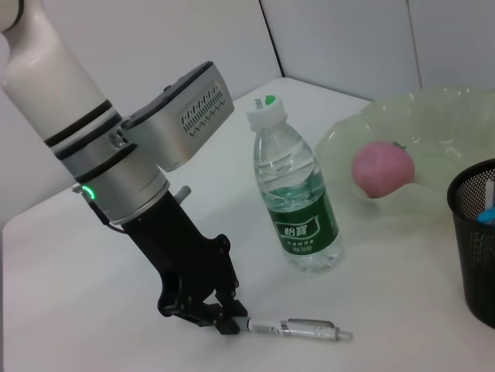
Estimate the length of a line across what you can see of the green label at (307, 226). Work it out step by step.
Actual size ~ 5.5 cm
Edge pixels: (278, 235), (334, 218)
Size in pixels = sqrt((334 - 278)**2 + (235 - 218)**2) = 59 px
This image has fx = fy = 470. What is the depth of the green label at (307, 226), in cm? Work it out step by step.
Distance from the camera = focal length * actual size / size in pixels = 470 * 5.5 / 59 = 43.8 cm
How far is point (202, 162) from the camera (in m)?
0.761
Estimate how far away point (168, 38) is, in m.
0.856
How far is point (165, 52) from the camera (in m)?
0.863
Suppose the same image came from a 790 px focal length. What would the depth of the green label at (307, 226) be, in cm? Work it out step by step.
Distance from the camera = focal length * actual size / size in pixels = 790 * 5.5 / 59 = 73.6 cm
